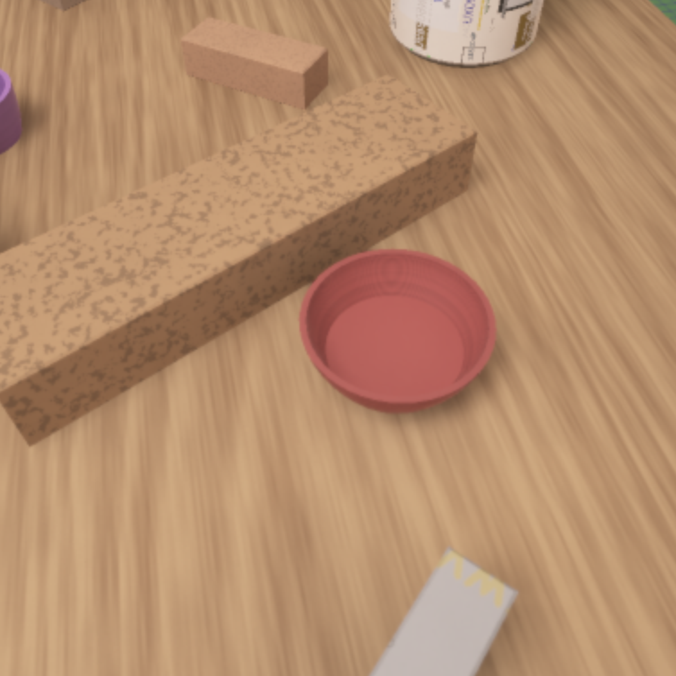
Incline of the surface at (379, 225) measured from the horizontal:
90 deg
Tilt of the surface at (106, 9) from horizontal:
0 deg
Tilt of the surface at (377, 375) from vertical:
90 deg
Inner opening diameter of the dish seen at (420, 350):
0.06 m
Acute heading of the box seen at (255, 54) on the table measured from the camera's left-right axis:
27 deg
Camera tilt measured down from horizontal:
53 deg
